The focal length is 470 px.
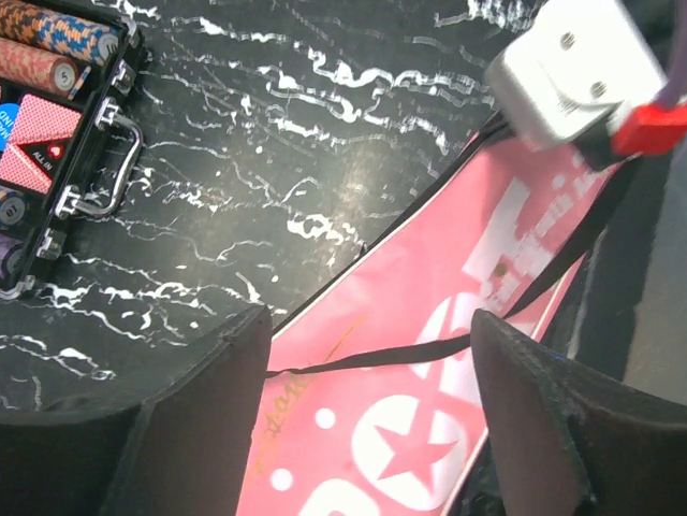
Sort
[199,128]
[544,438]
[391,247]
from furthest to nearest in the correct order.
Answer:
[199,128] → [391,247] → [544,438]

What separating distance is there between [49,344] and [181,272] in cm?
14.6

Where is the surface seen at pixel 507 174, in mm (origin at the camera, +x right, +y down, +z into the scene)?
(125, -63, 347)

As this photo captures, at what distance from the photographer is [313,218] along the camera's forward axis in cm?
47.6

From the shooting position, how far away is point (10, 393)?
468mm

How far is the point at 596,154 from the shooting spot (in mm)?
165

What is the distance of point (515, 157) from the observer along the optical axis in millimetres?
343

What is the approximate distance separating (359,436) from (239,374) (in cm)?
31.5

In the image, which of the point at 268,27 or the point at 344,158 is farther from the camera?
the point at 268,27

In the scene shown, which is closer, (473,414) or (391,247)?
(391,247)

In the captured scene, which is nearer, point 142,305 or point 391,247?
point 391,247

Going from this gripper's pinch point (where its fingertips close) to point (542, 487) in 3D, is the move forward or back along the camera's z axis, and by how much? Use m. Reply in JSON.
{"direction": "back", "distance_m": 0.068}

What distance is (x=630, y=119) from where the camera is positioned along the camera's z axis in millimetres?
153

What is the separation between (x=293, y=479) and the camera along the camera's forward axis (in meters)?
0.400

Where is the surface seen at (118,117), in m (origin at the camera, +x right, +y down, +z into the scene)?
(-0.223, -0.140, 0.479)

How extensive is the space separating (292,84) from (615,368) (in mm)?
435

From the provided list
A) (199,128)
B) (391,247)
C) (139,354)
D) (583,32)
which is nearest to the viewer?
(583,32)

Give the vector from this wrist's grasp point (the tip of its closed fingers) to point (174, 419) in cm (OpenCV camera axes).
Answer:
(-3.7, 0.8, -6.8)

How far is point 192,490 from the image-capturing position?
0.089 metres

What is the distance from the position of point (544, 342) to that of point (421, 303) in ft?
0.505

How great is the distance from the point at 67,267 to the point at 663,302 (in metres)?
0.597

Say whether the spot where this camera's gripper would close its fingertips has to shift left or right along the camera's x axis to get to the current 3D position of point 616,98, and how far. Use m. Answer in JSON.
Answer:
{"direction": "right", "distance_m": 0.087}

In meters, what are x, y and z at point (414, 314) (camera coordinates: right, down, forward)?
(0.059, 0.046, 0.377)

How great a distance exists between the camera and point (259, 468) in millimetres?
405

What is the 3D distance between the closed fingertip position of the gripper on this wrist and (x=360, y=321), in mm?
245

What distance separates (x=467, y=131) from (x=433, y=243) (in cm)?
17.8

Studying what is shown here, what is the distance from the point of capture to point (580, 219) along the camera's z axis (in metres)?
0.384
